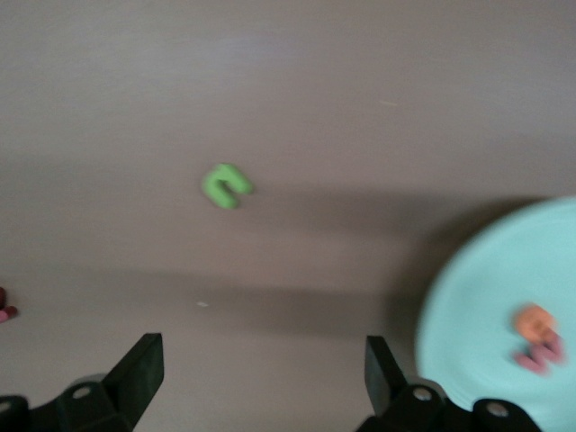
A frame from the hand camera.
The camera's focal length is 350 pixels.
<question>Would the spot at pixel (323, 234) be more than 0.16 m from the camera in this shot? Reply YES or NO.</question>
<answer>YES</answer>
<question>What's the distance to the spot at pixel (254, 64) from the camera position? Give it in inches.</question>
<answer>8.6 in from the camera.</answer>
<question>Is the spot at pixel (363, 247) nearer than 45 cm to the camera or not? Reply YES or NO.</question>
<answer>YES</answer>
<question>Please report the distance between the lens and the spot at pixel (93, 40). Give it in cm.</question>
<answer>Approximately 21.6 cm.</answer>
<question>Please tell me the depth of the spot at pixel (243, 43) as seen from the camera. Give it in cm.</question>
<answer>Depth: 21.6 cm.</answer>
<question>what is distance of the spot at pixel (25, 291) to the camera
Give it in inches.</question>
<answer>10.1 in.</answer>
